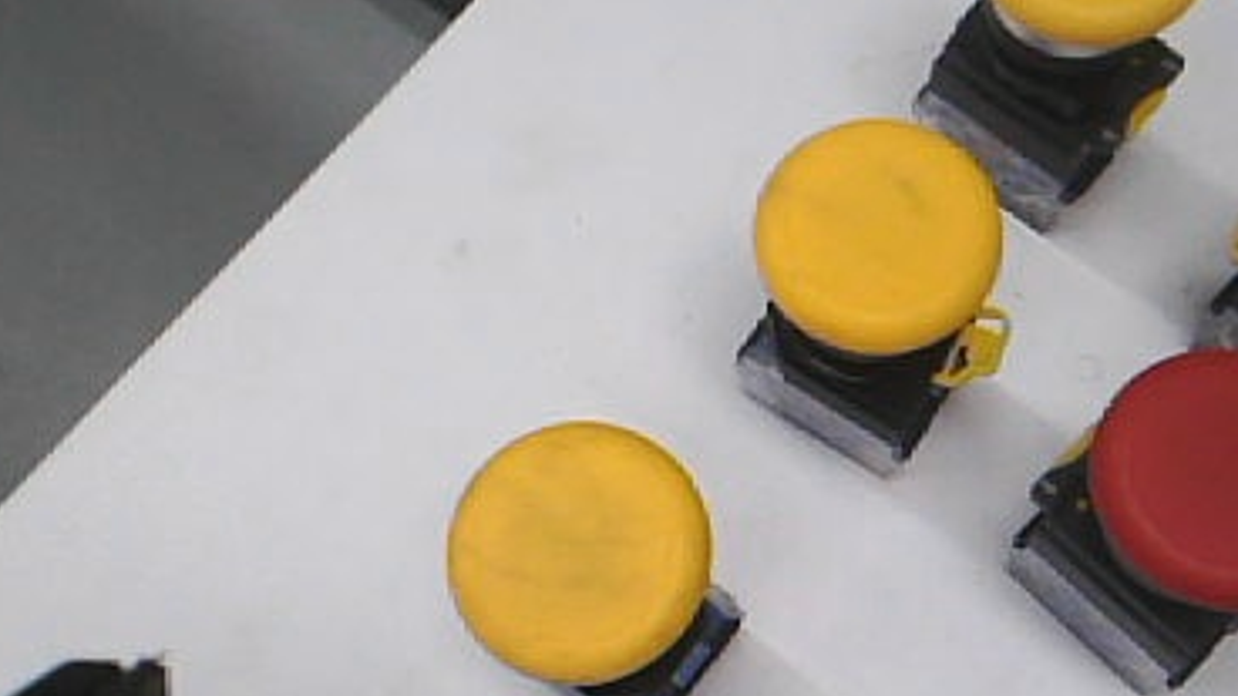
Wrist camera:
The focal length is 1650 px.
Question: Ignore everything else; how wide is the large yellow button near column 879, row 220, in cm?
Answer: roughly 3.7cm

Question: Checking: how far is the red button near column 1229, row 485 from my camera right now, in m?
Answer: roughly 0.233m

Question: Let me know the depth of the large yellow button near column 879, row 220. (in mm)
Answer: roughly 249mm

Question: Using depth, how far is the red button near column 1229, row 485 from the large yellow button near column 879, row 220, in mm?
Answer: roughly 63mm

